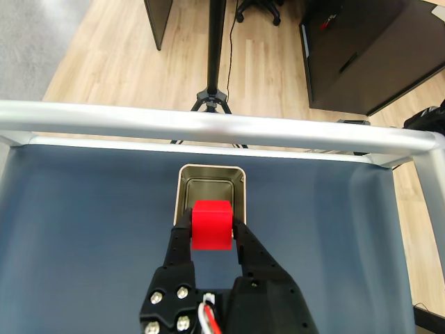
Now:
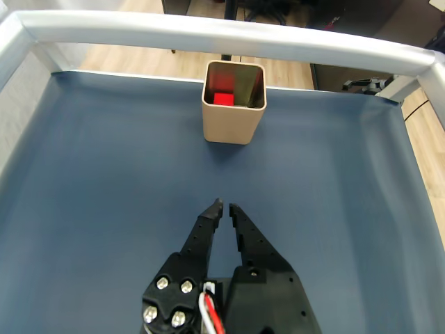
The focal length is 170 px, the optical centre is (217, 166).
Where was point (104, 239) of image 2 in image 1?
[96, 292]
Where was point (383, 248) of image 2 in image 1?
[347, 283]
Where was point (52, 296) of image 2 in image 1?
out of view
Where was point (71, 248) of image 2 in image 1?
[68, 302]
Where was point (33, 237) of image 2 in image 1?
[31, 293]
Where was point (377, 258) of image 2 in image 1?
[339, 293]
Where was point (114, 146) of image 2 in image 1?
[86, 188]
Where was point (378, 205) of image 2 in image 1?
[352, 241]
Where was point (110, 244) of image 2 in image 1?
[103, 296]
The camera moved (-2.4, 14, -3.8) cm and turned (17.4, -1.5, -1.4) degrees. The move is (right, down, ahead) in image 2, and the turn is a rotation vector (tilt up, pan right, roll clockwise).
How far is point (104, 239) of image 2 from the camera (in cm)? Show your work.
Same point in image 1: (96, 292)
Lens distortion: small
Without the rotation = (96, 292) rotated by (-17.4, 1.5, 1.4) degrees = (57, 390)
Shift in y = 390 - 239 = 151 px
Pixels from centre = 390 - 166 = 224 px
Depth = (focal length · move down - pixels from centre · move ahead) / shift = (170 · 14 - 224 · (-3.8)) / 151 = (2380 - (-851.2)) / 151 = 3231.2 / 151 = 21.4 cm
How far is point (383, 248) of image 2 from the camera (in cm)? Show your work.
Same point in image 1: (347, 283)
Lens distortion: small
Without the rotation = (347, 283) rotated by (-17.4, 1.5, 1.4) degrees = (397, 393)
Shift in y = 393 - 248 = 145 px
Pixels from centre = 393 - 166 = 227 px
Depth = (focal length · move down - pixels from centre · move ahead) / shift = (170 · 14 - 227 · (-3.8)) / 145 = (2380 - (-862.6)) / 145 = 3242.6 / 145 = 22.4 cm
